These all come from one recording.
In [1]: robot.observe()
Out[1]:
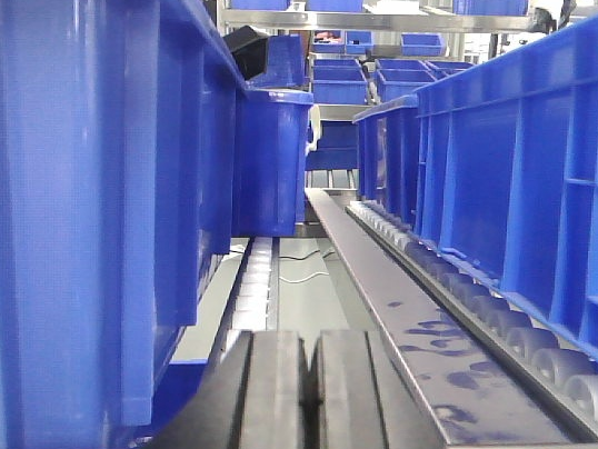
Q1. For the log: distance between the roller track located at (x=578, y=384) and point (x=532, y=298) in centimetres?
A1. 7.0

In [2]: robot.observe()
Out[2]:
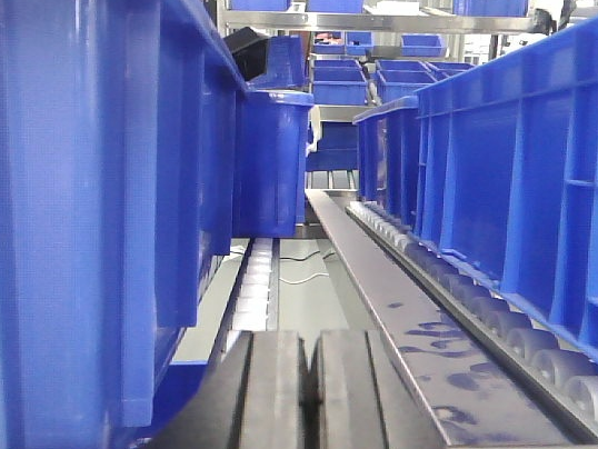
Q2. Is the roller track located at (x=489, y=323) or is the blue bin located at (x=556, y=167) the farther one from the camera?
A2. roller track

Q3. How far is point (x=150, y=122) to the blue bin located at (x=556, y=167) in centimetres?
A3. 22.3

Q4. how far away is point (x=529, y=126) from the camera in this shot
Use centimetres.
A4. 33.6

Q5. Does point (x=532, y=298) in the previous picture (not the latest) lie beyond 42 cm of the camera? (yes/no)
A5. No.

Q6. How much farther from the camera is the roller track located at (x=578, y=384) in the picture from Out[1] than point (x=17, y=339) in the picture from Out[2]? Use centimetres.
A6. 8.1

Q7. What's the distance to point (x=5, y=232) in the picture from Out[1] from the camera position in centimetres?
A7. 16.9

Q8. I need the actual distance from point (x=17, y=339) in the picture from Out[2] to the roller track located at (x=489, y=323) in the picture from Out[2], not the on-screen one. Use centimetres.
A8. 27.4

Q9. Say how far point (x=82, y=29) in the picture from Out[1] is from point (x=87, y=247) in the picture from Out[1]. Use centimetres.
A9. 6.7

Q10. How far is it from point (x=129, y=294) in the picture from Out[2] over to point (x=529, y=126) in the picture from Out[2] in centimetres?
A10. 25.6

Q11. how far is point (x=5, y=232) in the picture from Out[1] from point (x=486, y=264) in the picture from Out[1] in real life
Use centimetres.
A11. 33.0

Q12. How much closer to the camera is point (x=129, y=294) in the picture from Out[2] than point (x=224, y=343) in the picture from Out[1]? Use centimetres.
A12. 14.0

